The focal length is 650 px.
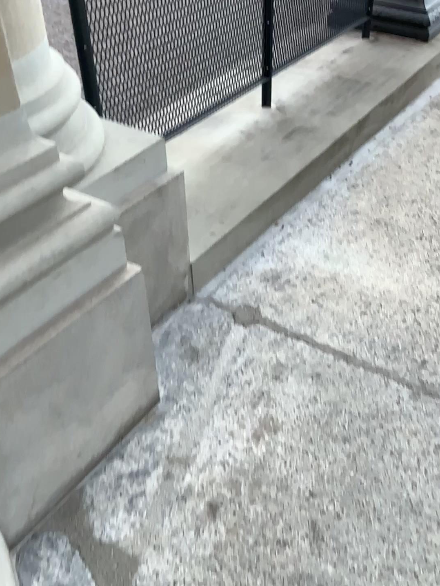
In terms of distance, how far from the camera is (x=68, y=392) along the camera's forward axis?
1484 millimetres

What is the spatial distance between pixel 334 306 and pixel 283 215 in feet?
1.78

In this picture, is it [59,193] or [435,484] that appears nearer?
[59,193]

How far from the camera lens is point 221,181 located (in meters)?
2.60

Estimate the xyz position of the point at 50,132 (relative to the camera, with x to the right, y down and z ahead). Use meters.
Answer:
(-0.40, -0.37, 1.54)

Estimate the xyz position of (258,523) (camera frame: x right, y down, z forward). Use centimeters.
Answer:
(9, 55, 156)

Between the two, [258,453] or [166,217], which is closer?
[258,453]

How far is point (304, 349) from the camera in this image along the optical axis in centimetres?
203

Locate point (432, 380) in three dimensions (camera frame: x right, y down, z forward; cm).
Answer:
(63, 26, 190)

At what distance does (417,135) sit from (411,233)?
0.92 meters

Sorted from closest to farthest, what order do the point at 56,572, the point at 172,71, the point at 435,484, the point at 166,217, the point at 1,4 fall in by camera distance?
1. the point at 1,4
2. the point at 56,572
3. the point at 435,484
4. the point at 166,217
5. the point at 172,71

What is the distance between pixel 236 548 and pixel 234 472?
213mm

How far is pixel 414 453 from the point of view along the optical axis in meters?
1.70

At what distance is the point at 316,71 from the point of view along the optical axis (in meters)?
3.48

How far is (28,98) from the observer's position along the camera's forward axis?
1.39 m

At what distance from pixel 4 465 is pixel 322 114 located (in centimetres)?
227

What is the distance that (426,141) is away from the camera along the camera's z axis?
317 cm

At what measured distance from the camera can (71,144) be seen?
63.7 inches

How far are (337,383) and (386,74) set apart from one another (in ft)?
7.16

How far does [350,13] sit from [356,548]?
9.66 ft

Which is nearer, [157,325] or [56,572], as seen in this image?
[56,572]

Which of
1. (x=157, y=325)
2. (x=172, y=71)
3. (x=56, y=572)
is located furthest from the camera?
(x=172, y=71)

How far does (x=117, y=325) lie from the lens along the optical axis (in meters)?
1.56
